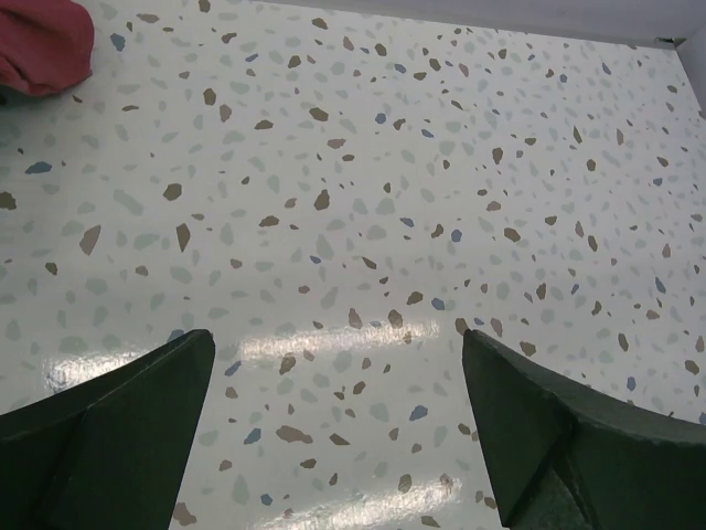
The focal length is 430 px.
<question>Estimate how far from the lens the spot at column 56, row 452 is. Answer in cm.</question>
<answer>7.0 centimetres</answer>
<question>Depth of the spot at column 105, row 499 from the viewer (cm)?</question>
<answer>8.4 centimetres</answer>
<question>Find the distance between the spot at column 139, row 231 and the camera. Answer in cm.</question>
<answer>37.5 centimetres</answer>
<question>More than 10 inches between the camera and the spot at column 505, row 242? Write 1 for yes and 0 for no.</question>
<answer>1</answer>
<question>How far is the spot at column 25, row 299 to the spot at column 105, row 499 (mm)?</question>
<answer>331 millimetres</answer>
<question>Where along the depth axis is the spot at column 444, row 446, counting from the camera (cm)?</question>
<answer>39.2 centimetres</answer>
